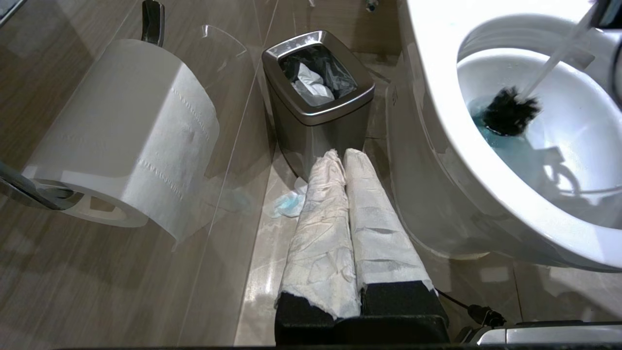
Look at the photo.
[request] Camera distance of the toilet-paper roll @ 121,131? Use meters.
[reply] The estimated depth of the toilet-paper roll @ 121,131 from the camera is 0.184 meters.
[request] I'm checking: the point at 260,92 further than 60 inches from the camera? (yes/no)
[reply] no
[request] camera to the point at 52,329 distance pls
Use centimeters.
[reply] From where the picture was taken, the point at 52,329 is about 25.2 centimeters away.
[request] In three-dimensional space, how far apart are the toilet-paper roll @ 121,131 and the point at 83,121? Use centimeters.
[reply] The distance from the toilet-paper roll @ 121,131 to the point at 83,121 is 2.2 centimeters.
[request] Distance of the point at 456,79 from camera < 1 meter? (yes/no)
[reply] yes
